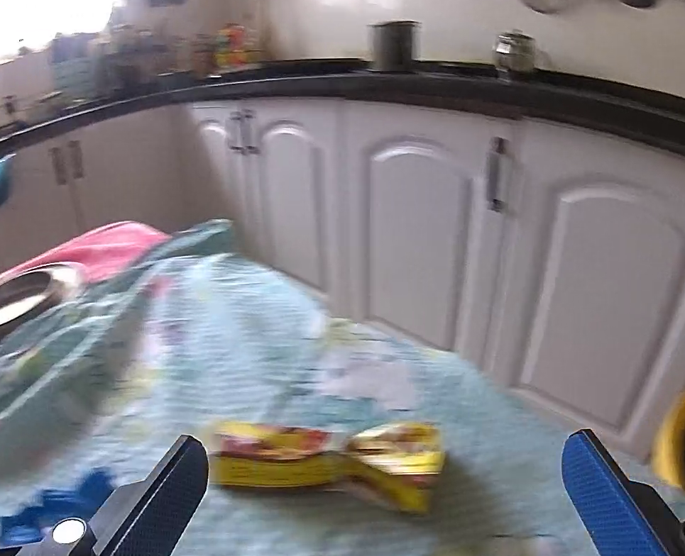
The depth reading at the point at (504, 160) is 67.3 centimeters.
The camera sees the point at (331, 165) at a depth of 97.5 centimeters.
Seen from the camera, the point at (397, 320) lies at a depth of 100.9 centimeters.
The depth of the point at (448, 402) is 26.8 centimeters.
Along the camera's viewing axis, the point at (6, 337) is 31.7 centimeters out.
